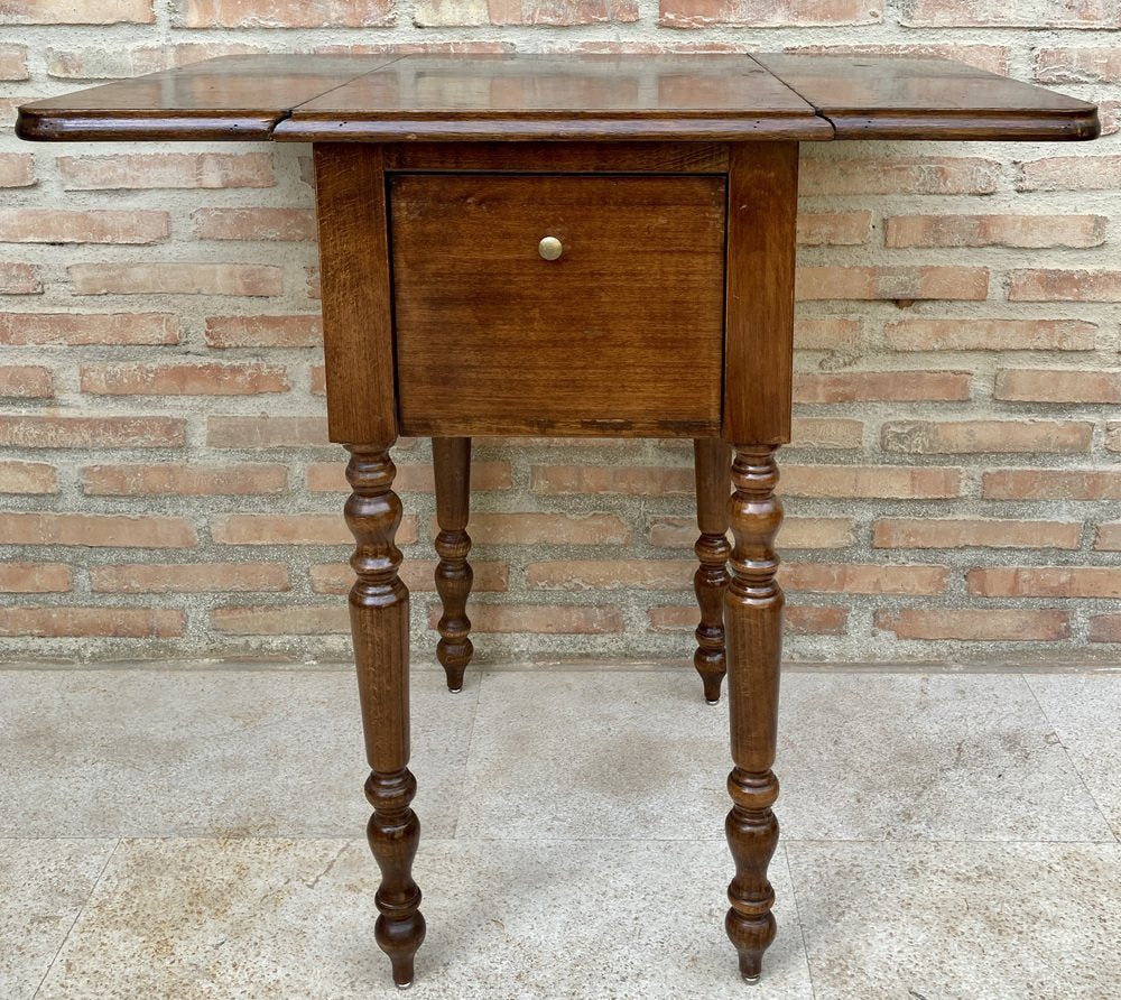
(1) How much distance lies between the wooden table near (566, 322) and the table top near (558, 101), point to point?
[a] 0.2 ft
[b] 0.1 ft
[c] 0.3 ft
[d] 0.6 ft
Solution: d
(2) How much distance lies between the point at (797, 499) and the drawer front near (557, 308), point to point?
[a] 2.4 ft
[b] 5.2 ft
Solution: a
(3) How much distance lies between the point at (197, 518) and the point at (392, 320), point to point?
[a] 2.5 ft
[b] 1.2 ft
Solution: a
